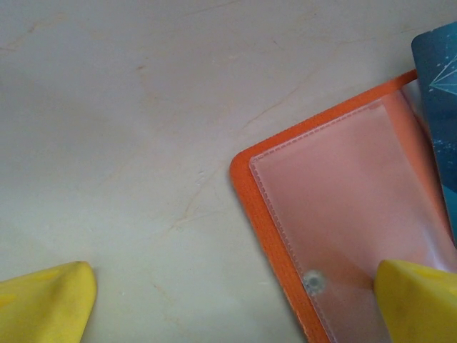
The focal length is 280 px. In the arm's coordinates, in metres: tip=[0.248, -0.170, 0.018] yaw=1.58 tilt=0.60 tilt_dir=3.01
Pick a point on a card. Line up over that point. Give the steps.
Card: pixel (435, 46)
Going straight down, the gripper lands at: (232, 272)
Gap right in the picture ~ 0.070 m
Gap up in the picture ~ 0.075 m
Picture right, in the arm's axes = (cos(yaw), sin(yaw)) = (cos(1.58), sin(1.58)) = (-0.009, 1.000)
Picture up, in the arm's axes = (-sin(yaw), cos(yaw)) = (-1.000, -0.009)
Move = gap right * picture right + gap up * picture up = 0.070 * (-0.009, 1.000) + 0.075 * (-1.000, -0.009) = (-0.076, 0.069) m
New position = tip + move = (0.248, -0.170) + (-0.076, 0.069) = (0.172, -0.101) m
Distance to move = sqrt((-0.076)**2 + 0.069**2) = 0.103 m
Lined up before the move (within 0.02 m)? 0.103 >= 0.02, so no
